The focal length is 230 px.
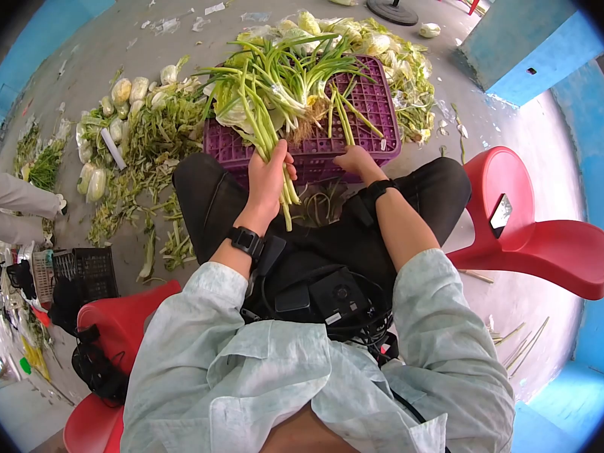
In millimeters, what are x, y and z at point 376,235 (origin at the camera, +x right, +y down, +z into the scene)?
(142, 17, 428)

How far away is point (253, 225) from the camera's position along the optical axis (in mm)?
375

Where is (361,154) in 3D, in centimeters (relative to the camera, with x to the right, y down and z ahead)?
(13.1, -15.8, 48.1)

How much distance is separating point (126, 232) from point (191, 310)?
41.74 inches

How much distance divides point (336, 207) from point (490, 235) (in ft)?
2.098

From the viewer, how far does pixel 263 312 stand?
0.354 metres

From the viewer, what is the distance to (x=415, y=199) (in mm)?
422

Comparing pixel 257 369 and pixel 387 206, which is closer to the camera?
pixel 257 369

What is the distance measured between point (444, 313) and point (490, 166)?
0.639m

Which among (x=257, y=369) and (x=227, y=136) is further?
(x=227, y=136)

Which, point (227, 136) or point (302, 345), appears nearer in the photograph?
point (302, 345)

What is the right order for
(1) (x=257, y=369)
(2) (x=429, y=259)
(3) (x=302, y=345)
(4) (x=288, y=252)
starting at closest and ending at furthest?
(1) (x=257, y=369)
(3) (x=302, y=345)
(2) (x=429, y=259)
(4) (x=288, y=252)

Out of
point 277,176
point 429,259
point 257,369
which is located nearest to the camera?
point 257,369

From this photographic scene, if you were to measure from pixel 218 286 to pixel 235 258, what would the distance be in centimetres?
5.5

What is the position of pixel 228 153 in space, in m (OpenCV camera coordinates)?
(-0.215, -0.215, 0.634)

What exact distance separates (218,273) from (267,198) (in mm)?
144

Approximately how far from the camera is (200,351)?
258 millimetres

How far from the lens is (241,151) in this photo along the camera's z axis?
0.635m

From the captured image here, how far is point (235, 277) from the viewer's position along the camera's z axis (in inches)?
13.82

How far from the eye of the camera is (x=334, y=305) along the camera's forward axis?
0.354 meters

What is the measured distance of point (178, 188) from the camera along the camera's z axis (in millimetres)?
491

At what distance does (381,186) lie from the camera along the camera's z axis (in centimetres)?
41.0

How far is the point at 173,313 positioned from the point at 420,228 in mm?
416
